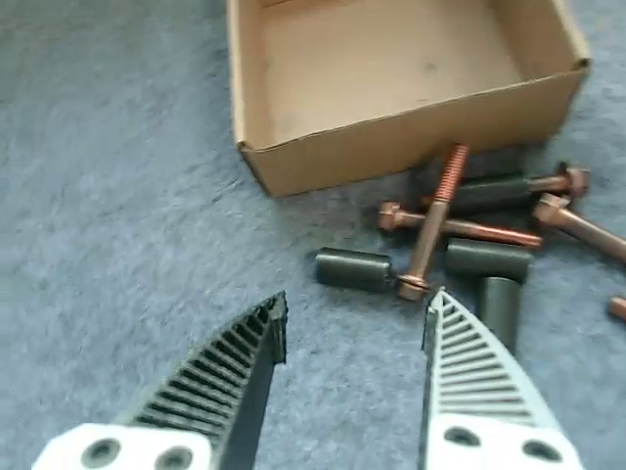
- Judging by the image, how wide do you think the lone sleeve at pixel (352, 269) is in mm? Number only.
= 18
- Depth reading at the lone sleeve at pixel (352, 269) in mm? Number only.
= 202
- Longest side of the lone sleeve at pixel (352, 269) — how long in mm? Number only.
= 37
